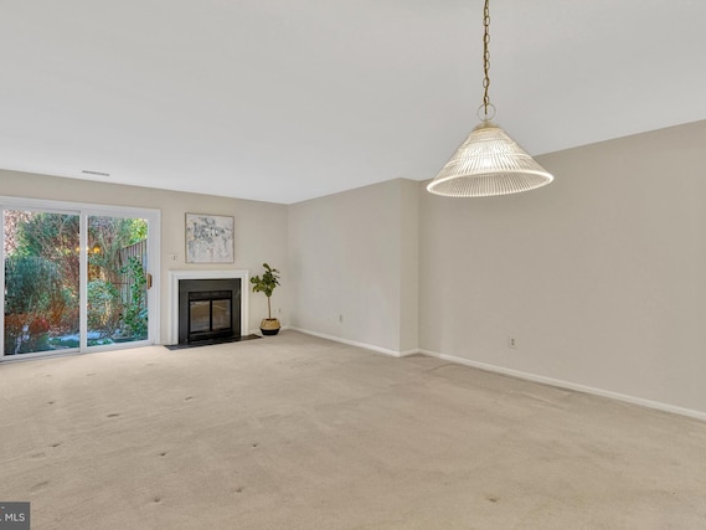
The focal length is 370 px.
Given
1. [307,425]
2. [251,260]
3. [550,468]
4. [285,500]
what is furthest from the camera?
[251,260]

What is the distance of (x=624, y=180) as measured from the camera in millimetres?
3493

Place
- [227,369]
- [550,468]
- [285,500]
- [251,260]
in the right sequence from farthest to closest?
[251,260], [227,369], [550,468], [285,500]

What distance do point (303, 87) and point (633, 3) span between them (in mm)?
1759

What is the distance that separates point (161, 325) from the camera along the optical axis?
576 cm

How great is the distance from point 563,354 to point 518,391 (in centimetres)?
64

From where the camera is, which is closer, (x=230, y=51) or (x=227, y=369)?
(x=230, y=51)

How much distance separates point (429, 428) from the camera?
2.85 metres

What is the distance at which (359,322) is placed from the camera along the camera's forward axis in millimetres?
5736

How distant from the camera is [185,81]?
2.36 meters

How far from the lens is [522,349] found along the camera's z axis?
4.18 meters

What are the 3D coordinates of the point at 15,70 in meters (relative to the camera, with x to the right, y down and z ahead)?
(-2.05, -1.18, 2.20)

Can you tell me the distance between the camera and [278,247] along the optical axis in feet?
23.5

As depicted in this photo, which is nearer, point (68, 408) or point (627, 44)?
point (627, 44)

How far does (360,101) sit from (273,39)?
879 millimetres

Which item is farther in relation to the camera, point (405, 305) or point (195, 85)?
point (405, 305)

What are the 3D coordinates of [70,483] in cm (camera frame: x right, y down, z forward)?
(-160, 123, 206)

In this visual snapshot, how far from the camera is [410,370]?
14.5 ft

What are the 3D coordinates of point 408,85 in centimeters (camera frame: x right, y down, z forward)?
(36, -118, 247)

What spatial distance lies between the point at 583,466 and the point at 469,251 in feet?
8.95

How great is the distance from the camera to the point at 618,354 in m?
3.53

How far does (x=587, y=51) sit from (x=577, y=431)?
8.37ft

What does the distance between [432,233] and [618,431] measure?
2955mm
